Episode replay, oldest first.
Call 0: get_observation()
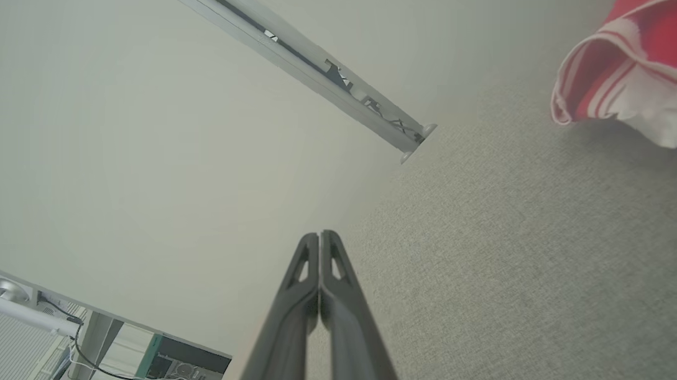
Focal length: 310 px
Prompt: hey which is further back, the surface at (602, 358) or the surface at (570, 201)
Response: The surface at (570, 201).

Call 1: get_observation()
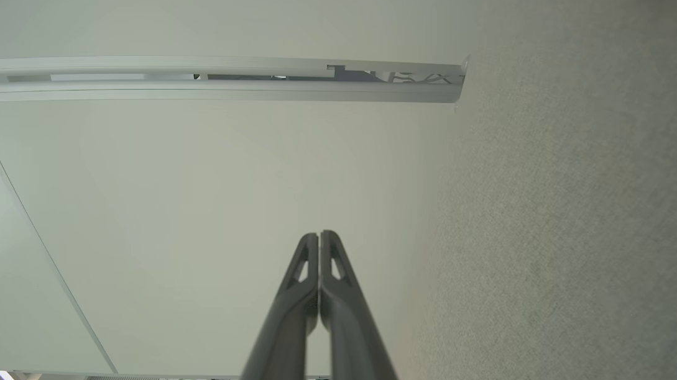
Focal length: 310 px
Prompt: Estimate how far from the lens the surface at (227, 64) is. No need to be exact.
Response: 0.45 metres.

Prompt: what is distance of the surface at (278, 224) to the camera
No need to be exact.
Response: 0.62 metres.

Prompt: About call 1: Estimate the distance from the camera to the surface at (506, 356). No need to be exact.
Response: 0.25 metres.

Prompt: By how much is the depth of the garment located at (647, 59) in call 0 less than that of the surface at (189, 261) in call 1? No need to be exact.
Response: 0.49 metres.

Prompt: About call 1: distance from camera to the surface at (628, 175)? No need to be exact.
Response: 0.16 metres.

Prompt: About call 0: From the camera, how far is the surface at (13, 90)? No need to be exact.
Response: 0.49 metres.

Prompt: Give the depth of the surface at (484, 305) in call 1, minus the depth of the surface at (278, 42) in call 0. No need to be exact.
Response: -0.17 metres.

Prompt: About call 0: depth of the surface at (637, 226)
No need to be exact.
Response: 0.16 metres.

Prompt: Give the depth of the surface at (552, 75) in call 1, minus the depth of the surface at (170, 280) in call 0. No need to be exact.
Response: -0.62 metres.

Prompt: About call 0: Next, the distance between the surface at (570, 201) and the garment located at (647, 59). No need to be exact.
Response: 0.09 metres.

